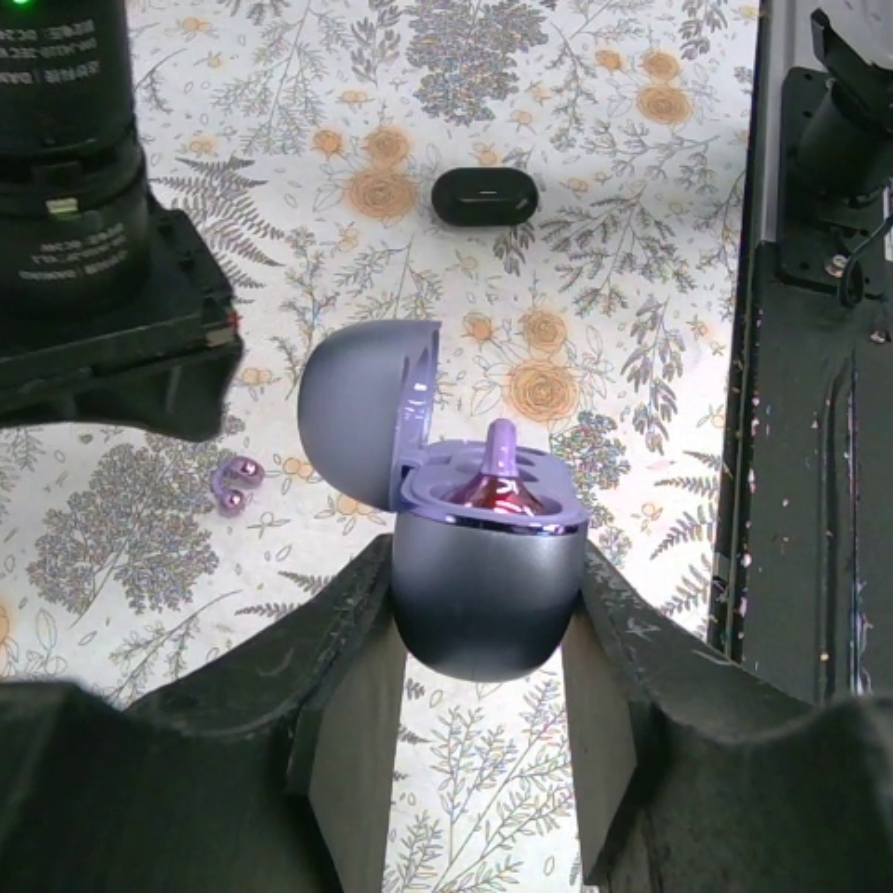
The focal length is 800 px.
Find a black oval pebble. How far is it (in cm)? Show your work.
Position in the image: (482, 194)
Endpoints: (432, 198), (538, 198)
Size in pixels = 538 − 432 = 106 px
Real size ≈ 6.6 cm
Distance from the camera = focal length × real size / size in pixels = 800 × 6.6 / 106 = 49.8 cm
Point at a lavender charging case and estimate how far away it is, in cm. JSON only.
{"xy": [486, 577], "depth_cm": 10.4}
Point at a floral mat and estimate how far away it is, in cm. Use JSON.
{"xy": [121, 531], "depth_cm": 40.3}
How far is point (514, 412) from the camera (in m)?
0.454
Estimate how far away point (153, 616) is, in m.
0.387
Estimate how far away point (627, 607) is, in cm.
10.5
